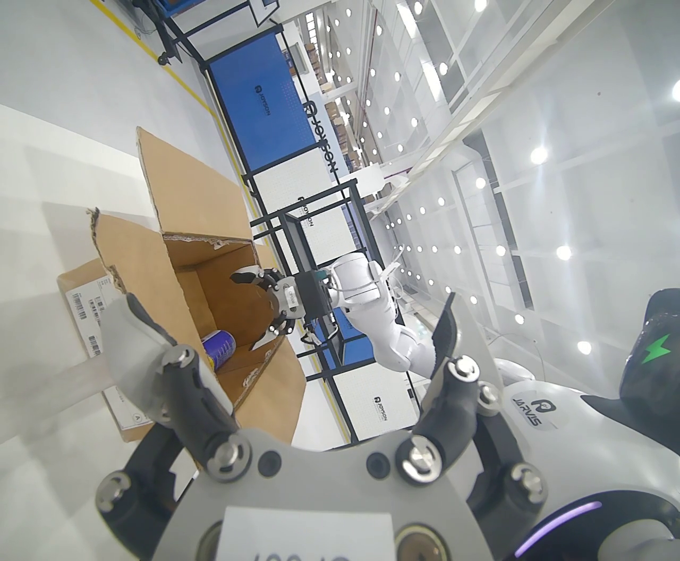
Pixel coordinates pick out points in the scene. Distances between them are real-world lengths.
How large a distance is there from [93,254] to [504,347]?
6.45 metres

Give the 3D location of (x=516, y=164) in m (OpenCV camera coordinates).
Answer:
(3.161, -1.992, 4.019)

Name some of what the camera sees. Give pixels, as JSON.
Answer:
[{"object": "box", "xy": [174, 276]}]

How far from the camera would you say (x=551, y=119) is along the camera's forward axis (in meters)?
3.34

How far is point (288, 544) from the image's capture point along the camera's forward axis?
46 millimetres

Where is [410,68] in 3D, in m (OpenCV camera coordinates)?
(1.473, -3.707, 4.160)

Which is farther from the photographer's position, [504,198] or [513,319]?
[513,319]

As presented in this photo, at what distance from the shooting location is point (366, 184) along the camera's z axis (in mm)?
4892

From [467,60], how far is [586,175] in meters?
2.44

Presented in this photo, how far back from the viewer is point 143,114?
1653 mm

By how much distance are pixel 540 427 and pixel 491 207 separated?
5389 mm

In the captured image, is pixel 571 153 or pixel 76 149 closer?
pixel 76 149

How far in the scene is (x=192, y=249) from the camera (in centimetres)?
42.5

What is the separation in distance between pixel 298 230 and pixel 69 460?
122.1cm

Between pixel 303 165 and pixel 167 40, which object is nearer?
pixel 167 40

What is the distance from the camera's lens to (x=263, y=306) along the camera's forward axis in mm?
587

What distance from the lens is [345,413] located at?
359.6 cm

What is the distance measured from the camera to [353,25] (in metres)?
4.09
